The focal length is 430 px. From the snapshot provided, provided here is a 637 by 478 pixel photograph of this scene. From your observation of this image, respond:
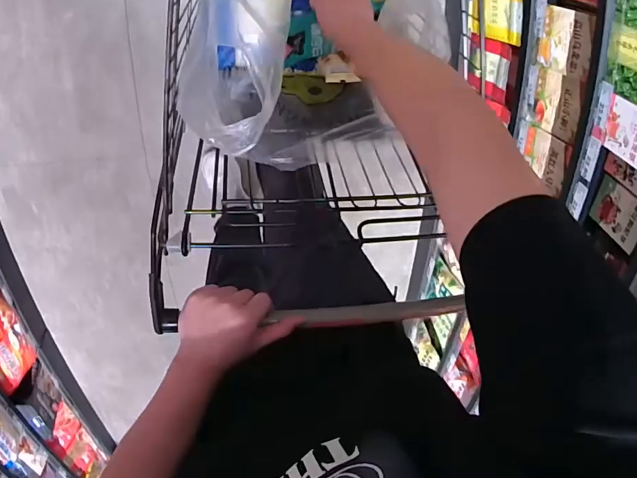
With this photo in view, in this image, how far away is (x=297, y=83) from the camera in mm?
676

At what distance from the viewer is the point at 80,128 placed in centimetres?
112.3

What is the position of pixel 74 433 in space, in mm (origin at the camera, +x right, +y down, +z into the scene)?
(-1171, 1040, 1737)

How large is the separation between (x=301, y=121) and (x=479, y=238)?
0.462 m

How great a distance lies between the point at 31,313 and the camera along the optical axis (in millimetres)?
1477

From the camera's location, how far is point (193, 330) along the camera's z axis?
46.5 cm

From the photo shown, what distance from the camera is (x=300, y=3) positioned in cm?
66.6

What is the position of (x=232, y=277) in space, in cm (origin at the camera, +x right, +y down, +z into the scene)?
(-18.8, 8.8, 93.4)

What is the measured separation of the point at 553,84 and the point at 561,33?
0.410 feet

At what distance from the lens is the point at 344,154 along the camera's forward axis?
1.903ft

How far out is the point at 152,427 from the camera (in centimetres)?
40.2

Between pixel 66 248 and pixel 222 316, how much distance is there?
1.235m

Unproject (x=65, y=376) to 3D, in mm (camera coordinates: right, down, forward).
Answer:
(-1193, 723, 1746)

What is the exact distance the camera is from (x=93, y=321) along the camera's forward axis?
5.314ft

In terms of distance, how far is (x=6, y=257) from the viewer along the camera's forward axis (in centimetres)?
132.9
